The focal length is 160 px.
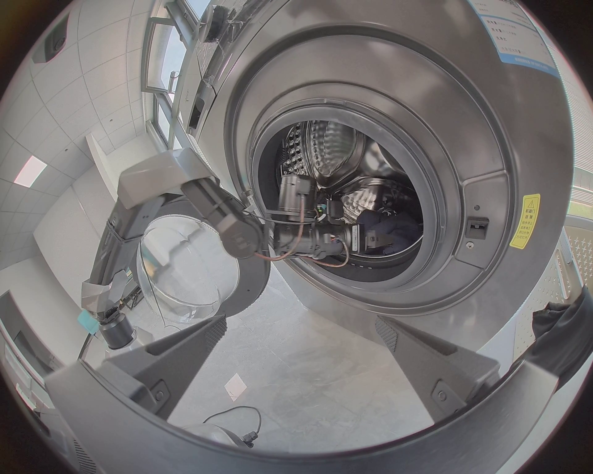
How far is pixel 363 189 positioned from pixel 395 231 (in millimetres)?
213

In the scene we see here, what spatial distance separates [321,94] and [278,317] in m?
0.769

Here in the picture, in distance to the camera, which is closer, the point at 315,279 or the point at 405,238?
the point at 405,238

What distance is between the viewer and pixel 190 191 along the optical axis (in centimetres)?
18.7

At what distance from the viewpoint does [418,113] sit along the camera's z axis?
0.281 ft

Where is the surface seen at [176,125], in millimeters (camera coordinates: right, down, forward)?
(-1867, -1746, 1817)

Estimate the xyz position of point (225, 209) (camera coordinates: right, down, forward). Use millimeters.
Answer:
(-94, -37, 201)

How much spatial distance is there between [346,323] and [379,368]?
177mm

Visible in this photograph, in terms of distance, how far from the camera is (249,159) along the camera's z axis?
256mm

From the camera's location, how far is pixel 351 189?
0.507 m

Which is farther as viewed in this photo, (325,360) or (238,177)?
(325,360)

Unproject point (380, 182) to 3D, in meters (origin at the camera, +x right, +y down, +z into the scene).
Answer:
(0.243, -0.159, 0.423)

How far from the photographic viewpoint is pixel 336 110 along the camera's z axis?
122 mm

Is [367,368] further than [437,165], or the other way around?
[367,368]

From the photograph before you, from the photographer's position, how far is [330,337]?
20.33 inches

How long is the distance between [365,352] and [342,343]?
8.6 centimetres

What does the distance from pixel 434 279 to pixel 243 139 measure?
1.160 feet

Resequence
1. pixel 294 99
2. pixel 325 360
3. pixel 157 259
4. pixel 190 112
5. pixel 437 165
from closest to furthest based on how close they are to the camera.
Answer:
1. pixel 437 165
2. pixel 294 99
3. pixel 190 112
4. pixel 157 259
5. pixel 325 360

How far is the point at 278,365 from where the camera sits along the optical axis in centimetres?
49.7

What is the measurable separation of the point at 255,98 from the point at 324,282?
1.253ft

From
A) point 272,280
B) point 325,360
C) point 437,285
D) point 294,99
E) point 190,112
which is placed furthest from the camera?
point 272,280

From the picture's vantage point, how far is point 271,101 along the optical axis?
158 millimetres

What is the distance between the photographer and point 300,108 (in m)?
0.143
